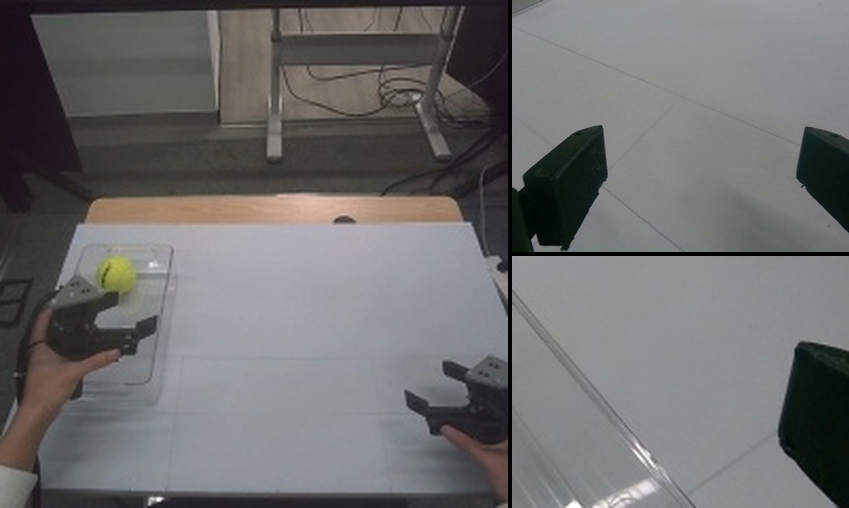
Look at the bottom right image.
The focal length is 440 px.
The range from the camera to pixel <736, 406> is 26.7 centimetres.
The camera sees pixel <837, 383> at a depth of 9.1 centimetres.
Pixel <686, 428> has a depth from the camera of 24.4 centimetres.
The z-distance from the camera to pixel <652, 500> is 21.0 centimetres.
From the viewpoint of this photo, pixel <708, 284> is 33.5 centimetres away.
Of pixel <519, 366> and pixel <654, 301>, the one with the larger depth is pixel <654, 301>.
Measured in 3D, the distance from pixel <652, 500> to pixel <519, 366> is 10.4 centimetres.
